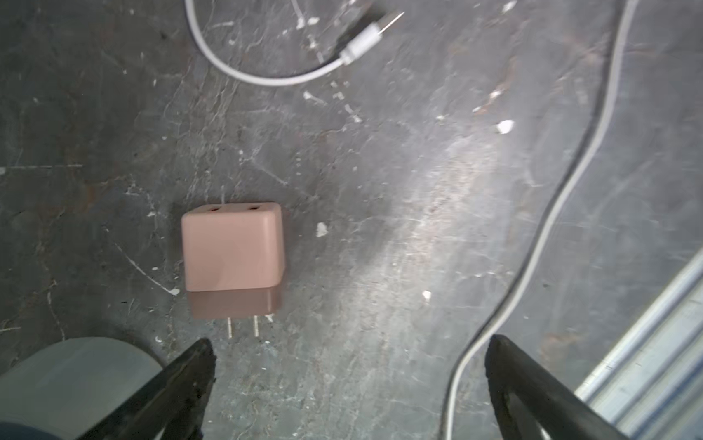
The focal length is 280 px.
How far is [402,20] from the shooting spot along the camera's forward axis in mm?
129

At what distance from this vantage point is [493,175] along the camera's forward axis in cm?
15.2

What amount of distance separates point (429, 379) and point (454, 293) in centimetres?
5.5

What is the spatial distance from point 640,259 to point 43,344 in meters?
0.34

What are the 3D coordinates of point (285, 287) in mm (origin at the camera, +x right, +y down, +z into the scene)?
(-36, 34, 155)

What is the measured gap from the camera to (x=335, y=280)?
15.6 centimetres

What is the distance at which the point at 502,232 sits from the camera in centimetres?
16.1

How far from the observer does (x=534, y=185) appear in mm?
156

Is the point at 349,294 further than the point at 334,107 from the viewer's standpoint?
Yes

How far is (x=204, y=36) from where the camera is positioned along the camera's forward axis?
0.399 feet

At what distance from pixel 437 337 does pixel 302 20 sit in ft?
0.58

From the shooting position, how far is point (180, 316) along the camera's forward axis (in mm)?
152

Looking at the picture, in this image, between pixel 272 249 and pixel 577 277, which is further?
pixel 577 277

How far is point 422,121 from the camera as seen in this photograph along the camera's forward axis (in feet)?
0.46

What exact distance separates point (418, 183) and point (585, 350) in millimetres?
156

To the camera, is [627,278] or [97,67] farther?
[627,278]

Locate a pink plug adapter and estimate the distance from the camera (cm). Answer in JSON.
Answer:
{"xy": [232, 258], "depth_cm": 12.2}

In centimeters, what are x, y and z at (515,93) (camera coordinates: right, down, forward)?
(8.7, -6.3, 14.3)
